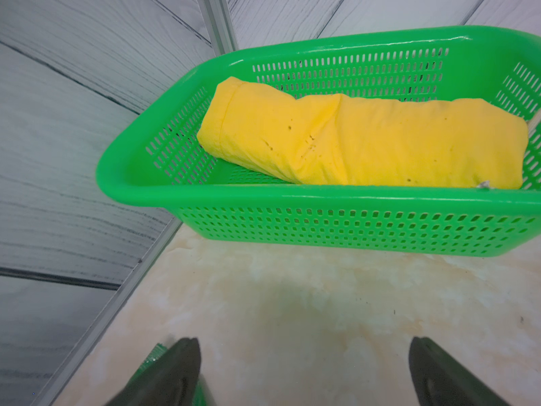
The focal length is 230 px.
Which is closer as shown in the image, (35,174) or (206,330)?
(206,330)

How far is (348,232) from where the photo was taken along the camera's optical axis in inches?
6.81

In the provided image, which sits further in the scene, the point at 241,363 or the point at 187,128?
the point at 187,128

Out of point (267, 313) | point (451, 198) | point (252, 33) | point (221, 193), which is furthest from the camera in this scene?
point (252, 33)

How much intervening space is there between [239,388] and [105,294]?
19.9 cm

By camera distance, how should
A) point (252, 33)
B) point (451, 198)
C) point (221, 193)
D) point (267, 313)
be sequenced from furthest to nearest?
point (252, 33) → point (267, 313) → point (221, 193) → point (451, 198)

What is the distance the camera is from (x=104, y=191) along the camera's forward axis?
17.5 centimetres

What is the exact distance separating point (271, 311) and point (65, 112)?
251mm

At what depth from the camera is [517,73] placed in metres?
0.203

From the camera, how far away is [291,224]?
0.178 meters

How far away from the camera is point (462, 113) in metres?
0.169

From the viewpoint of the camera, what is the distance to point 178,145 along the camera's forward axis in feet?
0.831

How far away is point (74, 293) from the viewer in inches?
9.63

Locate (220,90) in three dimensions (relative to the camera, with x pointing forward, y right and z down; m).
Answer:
(0.254, -0.052, -0.113)

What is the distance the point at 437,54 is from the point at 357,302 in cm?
28.6

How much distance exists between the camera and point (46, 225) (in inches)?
8.80

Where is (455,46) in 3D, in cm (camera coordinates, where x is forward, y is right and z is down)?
(24.4, 21.4, -16.9)

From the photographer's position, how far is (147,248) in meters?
0.300

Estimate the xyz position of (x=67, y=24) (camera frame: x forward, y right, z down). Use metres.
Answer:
(0.231, -0.184, -0.153)

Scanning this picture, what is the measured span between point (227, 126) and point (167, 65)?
0.488 ft

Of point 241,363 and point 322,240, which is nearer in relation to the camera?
point 241,363
